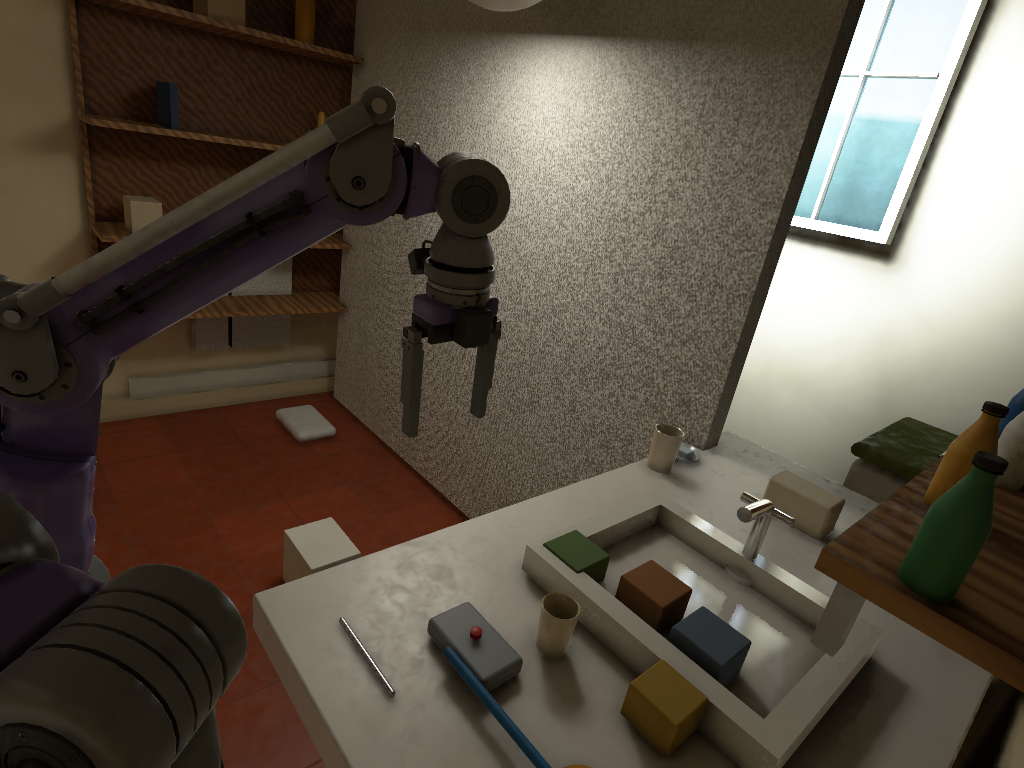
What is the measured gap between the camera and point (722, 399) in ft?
5.36

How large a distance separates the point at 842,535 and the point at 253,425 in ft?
9.98

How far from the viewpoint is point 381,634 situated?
0.87 metres

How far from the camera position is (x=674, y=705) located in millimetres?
770

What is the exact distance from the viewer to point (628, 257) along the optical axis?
5.883ft

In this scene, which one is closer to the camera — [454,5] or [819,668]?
[819,668]

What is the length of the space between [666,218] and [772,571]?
40.06 inches

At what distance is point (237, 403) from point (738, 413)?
8.919 feet

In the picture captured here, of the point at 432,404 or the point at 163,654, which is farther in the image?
the point at 432,404

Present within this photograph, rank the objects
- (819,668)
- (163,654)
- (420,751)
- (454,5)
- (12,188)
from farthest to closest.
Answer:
(12,188) → (454,5) → (819,668) → (420,751) → (163,654)

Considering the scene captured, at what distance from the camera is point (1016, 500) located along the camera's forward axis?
3.053ft

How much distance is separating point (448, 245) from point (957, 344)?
84.44 inches

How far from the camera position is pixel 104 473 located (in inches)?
100.82

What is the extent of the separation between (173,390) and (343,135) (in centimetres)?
320.5

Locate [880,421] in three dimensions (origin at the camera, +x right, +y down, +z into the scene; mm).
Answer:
(1389, 141, 2185)

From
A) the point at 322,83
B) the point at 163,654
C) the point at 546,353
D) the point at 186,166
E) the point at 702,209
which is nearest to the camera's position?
the point at 163,654

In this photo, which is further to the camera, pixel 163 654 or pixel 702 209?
pixel 702 209

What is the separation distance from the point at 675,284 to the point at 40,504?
1515 mm

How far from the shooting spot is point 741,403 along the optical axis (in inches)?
102.03

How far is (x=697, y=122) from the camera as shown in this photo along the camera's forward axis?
157.0 cm

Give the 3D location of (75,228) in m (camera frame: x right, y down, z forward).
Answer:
(-1.980, -0.706, 2.629)

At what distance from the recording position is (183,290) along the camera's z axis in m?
0.49

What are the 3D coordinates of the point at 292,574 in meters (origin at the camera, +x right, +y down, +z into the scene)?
(-0.782, 0.679, 2.065)
